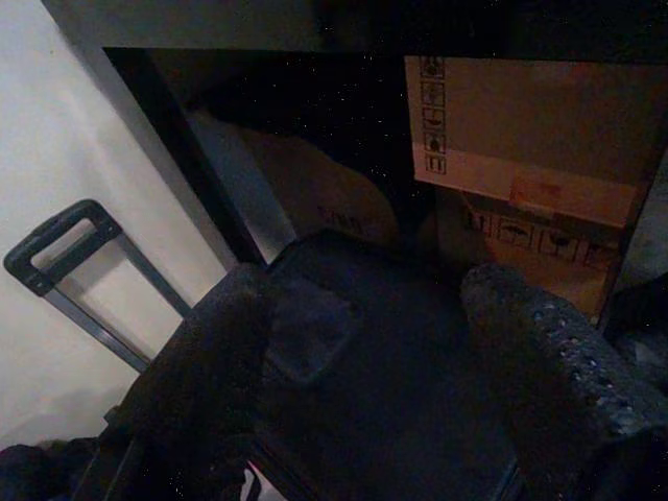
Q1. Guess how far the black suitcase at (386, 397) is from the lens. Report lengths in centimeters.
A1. approx. 53.1 centimeters

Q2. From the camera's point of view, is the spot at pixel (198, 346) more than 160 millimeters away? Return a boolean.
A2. false

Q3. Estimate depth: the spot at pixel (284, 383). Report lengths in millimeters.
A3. approx. 585 millimeters

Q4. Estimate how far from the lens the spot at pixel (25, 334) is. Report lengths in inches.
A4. approx. 25.0 inches

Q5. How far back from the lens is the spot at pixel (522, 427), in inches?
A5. approx. 3.1 inches

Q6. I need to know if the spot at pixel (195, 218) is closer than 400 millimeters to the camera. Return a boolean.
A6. false

